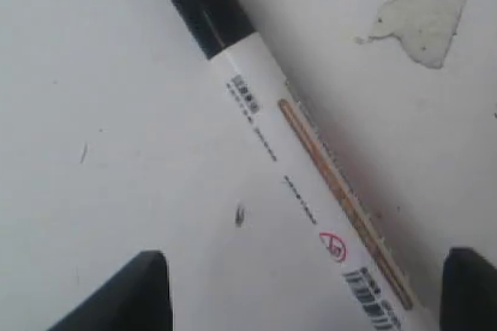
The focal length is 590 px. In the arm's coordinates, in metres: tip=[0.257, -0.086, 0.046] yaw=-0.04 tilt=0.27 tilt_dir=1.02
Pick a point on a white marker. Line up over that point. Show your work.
White marker: pixel (298, 160)
Going straight down, the gripper lands at: (289, 246)
Gap right in the image ≈ 0.001 m
Gap up in the image ≈ 0.024 m
Image right, in the arm's axes = (cos(yaw), sin(yaw)) = (cos(-0.04), sin(-0.04)) = (0.999, -0.040)
Image up, in the arm's axes = (-sin(yaw), cos(yaw)) = (0.040, 0.999)
Move = gap right · image right + gap up · image up = 0.001 · (0.999, -0.040) + 0.024 · (0.040, 0.999) = (0.002, 0.024) m
Target = tip + move = (0.257, -0.086) + (0.002, 0.024) = (0.259, -0.062) m
Length of the move = √(0.002² + 0.024²) = 0.024 m
Already lined up (within 0.02 m)? 0.024 ≥ 0.02, so no
